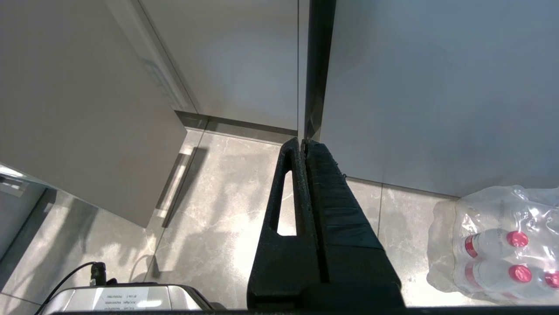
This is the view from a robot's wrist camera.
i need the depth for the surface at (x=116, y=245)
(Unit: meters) 0.82 meters
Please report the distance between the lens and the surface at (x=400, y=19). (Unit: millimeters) 378 millimeters
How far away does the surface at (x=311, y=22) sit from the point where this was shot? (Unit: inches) 20 inches
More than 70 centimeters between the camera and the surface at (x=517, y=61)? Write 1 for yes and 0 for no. 0
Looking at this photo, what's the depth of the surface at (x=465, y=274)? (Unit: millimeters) 659 millimeters
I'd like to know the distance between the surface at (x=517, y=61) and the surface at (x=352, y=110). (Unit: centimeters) 26 centimeters
